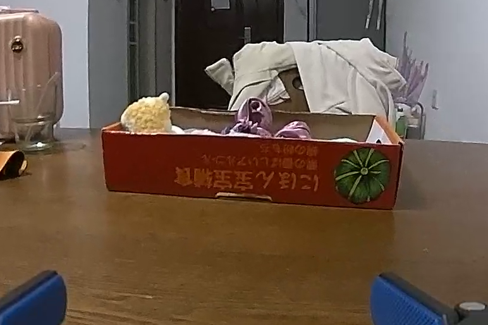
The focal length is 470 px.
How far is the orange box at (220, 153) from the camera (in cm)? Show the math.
Actual size ≈ 32.1 cm
Endpoints: (102, 147), (401, 163)
Size in the image = √((401 − 102)² + (163 − 147)²) = 299 px
Depth = focal length × actual size / size in the image = 470 × 32.1 / 299 = 50.5 cm
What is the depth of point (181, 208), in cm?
47.3
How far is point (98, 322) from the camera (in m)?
0.269
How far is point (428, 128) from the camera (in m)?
2.080
